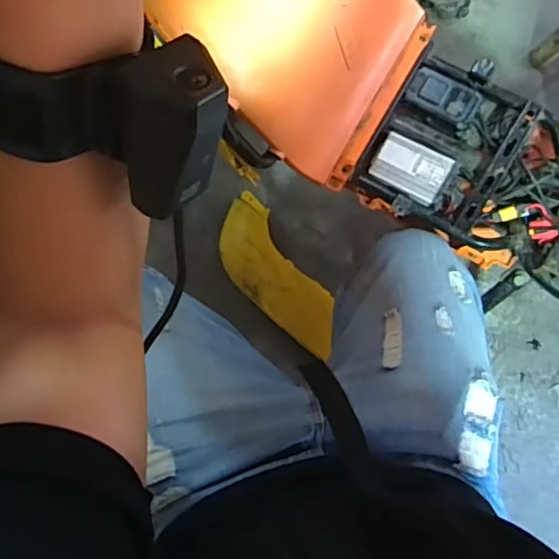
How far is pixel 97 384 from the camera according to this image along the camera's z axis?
0.268 m

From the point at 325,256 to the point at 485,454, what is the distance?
46.9 cm

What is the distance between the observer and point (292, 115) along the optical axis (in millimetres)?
659

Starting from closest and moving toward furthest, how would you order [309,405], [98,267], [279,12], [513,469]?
[98,267], [279,12], [309,405], [513,469]

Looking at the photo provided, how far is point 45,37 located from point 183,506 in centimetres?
47.1

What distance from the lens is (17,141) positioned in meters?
0.206

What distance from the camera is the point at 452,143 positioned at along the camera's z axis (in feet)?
2.589

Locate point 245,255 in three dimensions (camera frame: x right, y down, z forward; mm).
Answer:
(-56, -40, 944)

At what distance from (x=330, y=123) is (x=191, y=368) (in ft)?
1.161

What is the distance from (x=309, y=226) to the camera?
3.294 feet

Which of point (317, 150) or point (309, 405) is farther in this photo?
point (317, 150)

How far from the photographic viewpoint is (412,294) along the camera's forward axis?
0.691m

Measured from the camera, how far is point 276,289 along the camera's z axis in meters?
0.930

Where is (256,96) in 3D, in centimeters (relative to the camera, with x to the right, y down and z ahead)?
(-2.4, -19.3, 59.5)

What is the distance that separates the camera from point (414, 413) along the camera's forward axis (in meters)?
0.585

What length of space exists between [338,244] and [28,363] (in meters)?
0.762

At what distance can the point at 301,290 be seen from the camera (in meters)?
0.921

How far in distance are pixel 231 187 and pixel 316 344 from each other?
31.6cm

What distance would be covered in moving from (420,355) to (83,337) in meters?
0.448

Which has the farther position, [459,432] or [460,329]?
[460,329]

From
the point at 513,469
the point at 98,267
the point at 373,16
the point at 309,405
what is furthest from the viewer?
the point at 513,469

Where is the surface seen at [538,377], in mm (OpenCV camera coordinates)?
(429, 162, 935)

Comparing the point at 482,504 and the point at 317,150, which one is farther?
the point at 317,150
